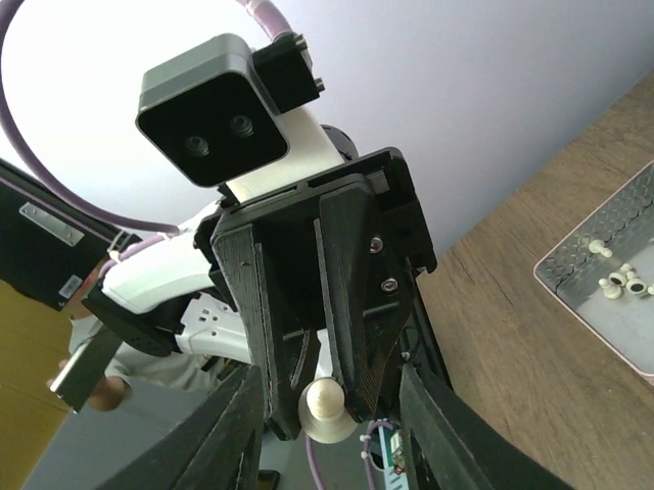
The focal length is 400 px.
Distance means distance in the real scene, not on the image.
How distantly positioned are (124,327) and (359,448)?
1.228 feet

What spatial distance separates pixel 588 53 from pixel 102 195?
31.37 inches

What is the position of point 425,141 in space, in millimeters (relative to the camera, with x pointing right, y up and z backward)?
(165, 170, -654)

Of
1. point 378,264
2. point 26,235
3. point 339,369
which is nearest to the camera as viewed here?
point 339,369

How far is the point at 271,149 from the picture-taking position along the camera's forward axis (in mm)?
146

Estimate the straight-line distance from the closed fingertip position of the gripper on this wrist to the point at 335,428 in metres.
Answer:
0.03

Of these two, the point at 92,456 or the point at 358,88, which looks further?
the point at 92,456

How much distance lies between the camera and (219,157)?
0.478 ft

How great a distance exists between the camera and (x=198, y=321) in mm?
457

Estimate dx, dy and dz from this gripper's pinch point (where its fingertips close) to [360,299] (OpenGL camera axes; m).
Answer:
(0.010, 0.016, -0.036)

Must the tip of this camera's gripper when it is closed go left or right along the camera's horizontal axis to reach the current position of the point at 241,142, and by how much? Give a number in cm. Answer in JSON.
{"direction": "left", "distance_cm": 3.1}

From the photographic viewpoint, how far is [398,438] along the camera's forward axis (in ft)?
1.72

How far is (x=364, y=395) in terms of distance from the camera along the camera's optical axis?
0.12 m

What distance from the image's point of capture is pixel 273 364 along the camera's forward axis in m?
0.12

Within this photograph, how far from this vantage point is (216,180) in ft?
0.51

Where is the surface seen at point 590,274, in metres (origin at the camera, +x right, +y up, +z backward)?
(0.297, -0.033, -0.442)

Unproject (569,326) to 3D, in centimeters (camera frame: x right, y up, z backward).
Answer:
(26.5, -8.8, -42.8)

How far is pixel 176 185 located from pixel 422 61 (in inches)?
17.11

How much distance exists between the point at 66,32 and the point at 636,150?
29.78 inches

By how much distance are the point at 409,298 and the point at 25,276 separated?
93.5cm

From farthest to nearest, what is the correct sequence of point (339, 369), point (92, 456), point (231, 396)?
point (92, 456) → point (339, 369) → point (231, 396)

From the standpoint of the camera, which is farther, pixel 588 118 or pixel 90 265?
pixel 90 265

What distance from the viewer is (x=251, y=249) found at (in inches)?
6.03

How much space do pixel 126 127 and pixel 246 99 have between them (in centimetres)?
56.9

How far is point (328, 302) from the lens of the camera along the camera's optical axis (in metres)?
0.13

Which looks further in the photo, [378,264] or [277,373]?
[378,264]

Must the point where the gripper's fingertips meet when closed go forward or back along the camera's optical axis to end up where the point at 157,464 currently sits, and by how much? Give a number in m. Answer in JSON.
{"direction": "back", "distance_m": 0.042}
